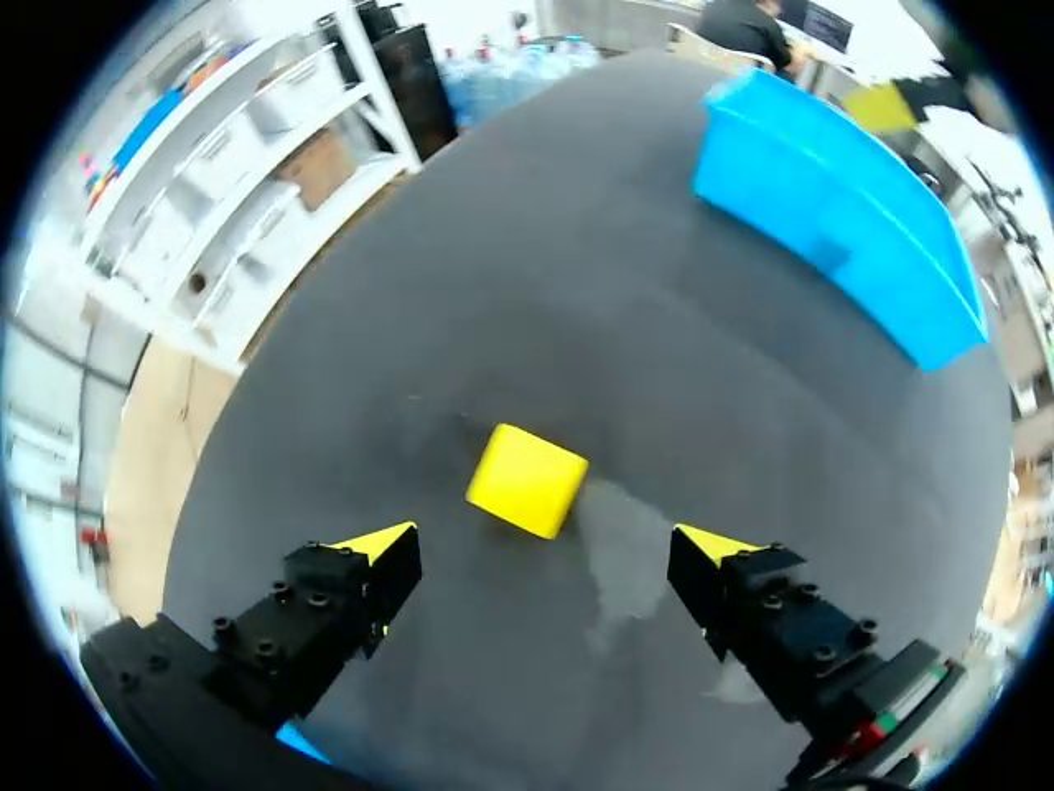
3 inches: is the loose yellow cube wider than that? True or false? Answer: false
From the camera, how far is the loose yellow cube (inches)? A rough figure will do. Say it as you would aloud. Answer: five inches
